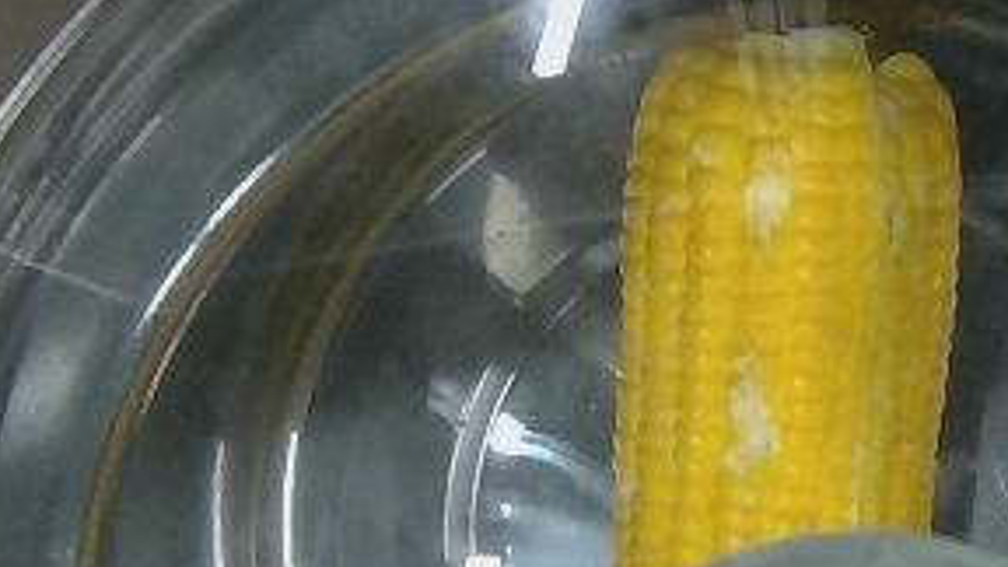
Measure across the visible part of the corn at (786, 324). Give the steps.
True span ~ 5.0 cm
Endpoints: (619, 317), (952, 331)
Span in pixels = sqrt((952 - 619)**2 + (331 - 317)**2) = 333 px
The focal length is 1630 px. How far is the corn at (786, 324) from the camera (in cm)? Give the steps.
Depth = focal length * true span / span in pixels = 1630 * 5.0 / 333 = 24.5 cm
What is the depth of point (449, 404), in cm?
29.4
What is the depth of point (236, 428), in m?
0.254
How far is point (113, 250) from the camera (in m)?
0.202
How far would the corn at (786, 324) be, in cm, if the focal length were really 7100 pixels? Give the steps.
Depth = focal length * true span / span in pixels = 7100 * 5.0 / 333 = 106.6 cm
